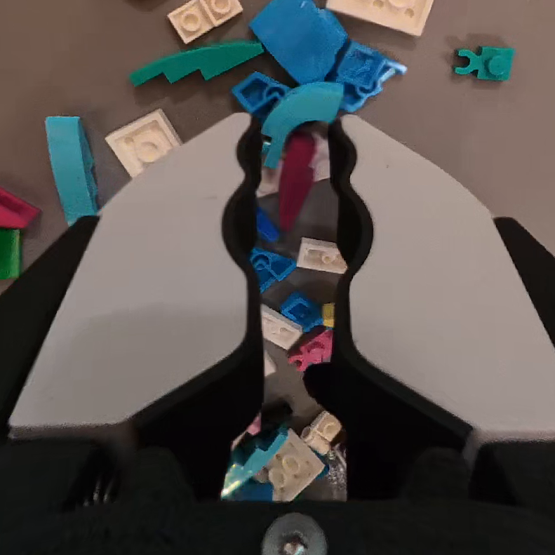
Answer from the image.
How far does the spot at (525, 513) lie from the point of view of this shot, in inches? 2.3 inches, roughly.
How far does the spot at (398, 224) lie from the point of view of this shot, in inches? 3.6 inches, roughly.
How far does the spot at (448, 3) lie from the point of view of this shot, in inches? 4.9 inches, roughly.
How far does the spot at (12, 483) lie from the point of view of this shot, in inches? 2.6 inches, roughly.
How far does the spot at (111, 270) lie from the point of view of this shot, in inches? 3.4 inches, roughly.
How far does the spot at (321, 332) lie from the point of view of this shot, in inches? 7.0 inches, roughly.
